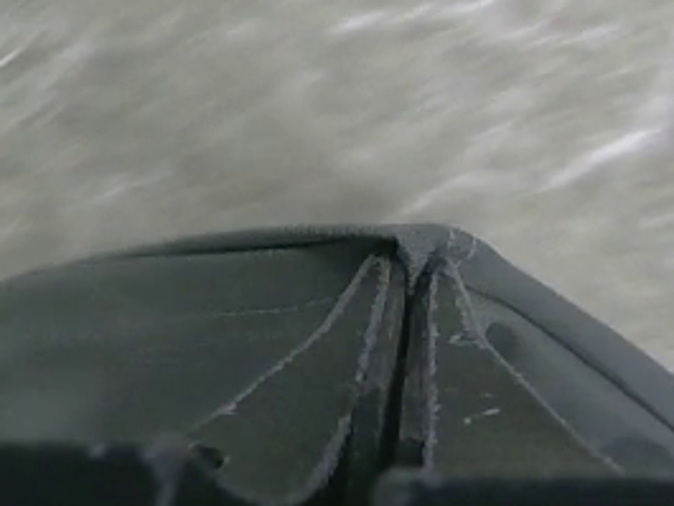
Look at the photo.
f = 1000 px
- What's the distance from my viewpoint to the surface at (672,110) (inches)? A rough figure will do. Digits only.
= 19
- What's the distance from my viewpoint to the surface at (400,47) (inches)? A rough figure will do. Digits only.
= 16
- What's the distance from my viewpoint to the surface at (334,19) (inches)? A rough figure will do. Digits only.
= 15
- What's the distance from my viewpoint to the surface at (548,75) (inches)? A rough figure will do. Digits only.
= 17
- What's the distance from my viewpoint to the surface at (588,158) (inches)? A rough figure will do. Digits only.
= 18
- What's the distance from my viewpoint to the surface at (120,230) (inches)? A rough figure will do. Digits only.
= 14
